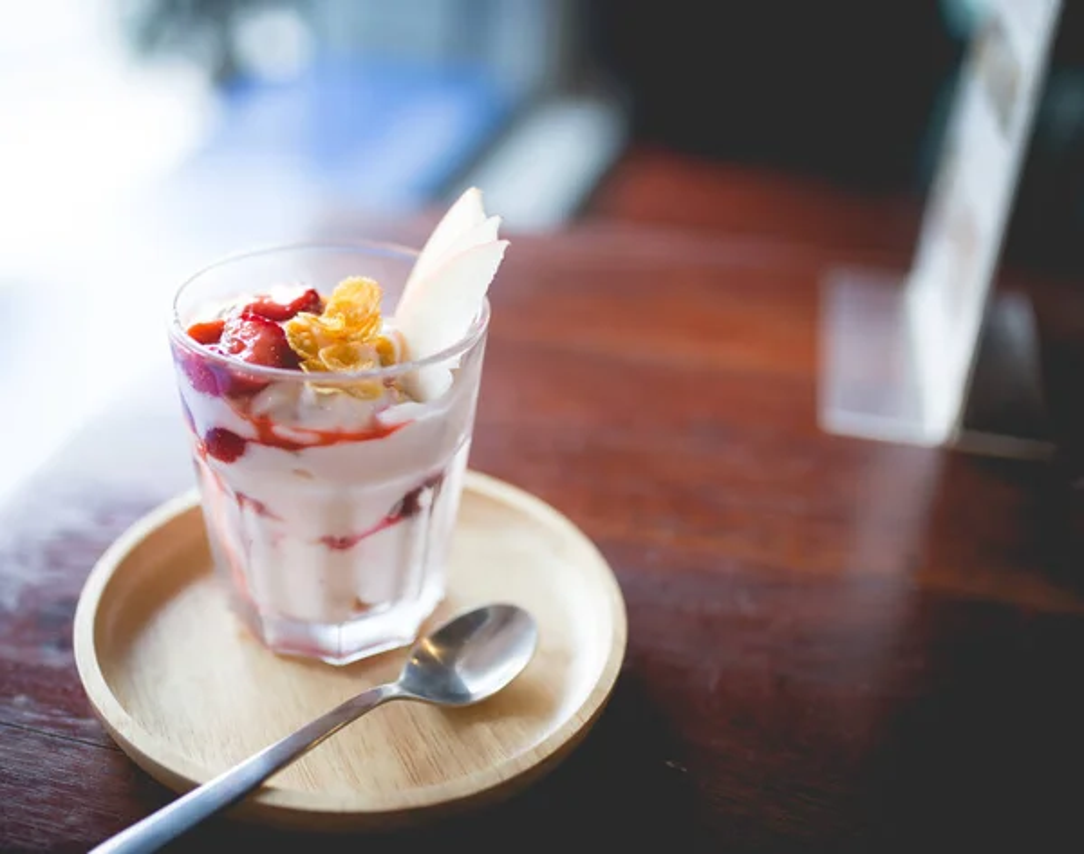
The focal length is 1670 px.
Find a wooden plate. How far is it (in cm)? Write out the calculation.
Position in the image: (264, 694)
Edges: (80, 677), (622, 656)
Size in the image = √((622 − 80)² + (677 − 656)²) = 542 px
Actual size ≈ 14.7 cm
Distance from the camera = focal length × actual size / size in the image = 1670 × 14.7 / 542 = 45.3 cm
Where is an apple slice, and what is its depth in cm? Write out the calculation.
Position in the image: (447, 289)
Edges: (412, 396), (479, 192)
Size in the image = √((479 − 412)² + (396 − 192)²) = 215 px
Actual size ≈ 5.8 cm
Distance from the camera = focal length × actual size / size in the image = 1670 × 5.8 / 215 = 45.1 cm
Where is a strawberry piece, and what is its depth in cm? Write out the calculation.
Position in the image: (257, 342)
Edges: (226, 325), (299, 362)
Size in the image = √((299 − 226)² + (362 − 325)²) = 82 px
Actual size ≈ 2.1 cm
Distance from the camera = focal length × actual size / size in the image = 1670 × 2.1 / 82 = 42.8 cm
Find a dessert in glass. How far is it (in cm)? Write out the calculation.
Position in the image: (336, 427)
Edges: (300, 654), (362, 246)
Size in the image = √((362 − 300)² + (654 − 246)²) = 413 px
Actual size ≈ 11.1 cm
Distance from the camera = focal length × actual size / size in the image = 1670 × 11.1 / 413 = 44.9 cm
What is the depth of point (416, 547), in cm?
47.5
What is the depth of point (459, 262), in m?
0.44
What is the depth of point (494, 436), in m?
0.59
